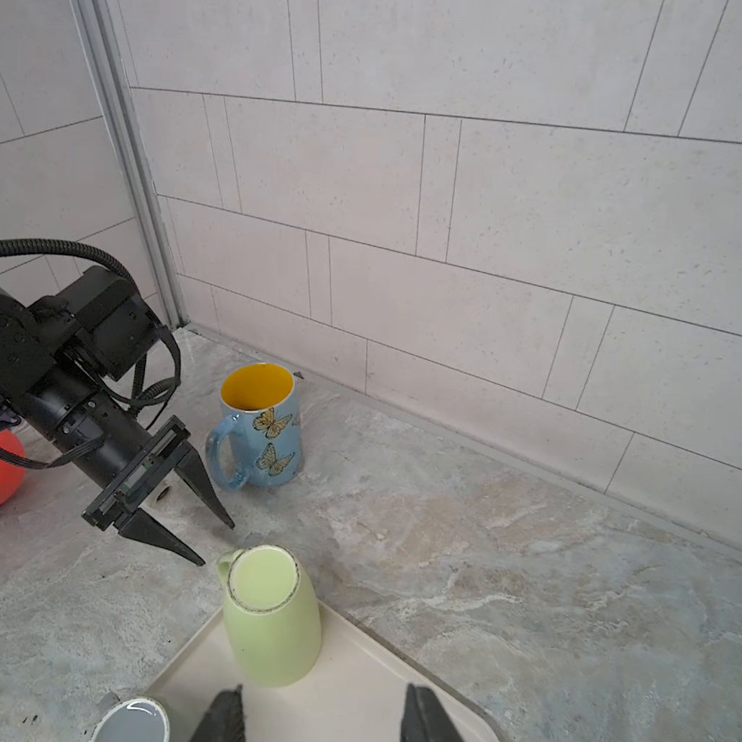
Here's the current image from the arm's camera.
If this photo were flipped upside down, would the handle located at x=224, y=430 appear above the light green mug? No
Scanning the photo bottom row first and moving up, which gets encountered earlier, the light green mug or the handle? The light green mug
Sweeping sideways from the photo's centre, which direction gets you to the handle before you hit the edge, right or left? Left
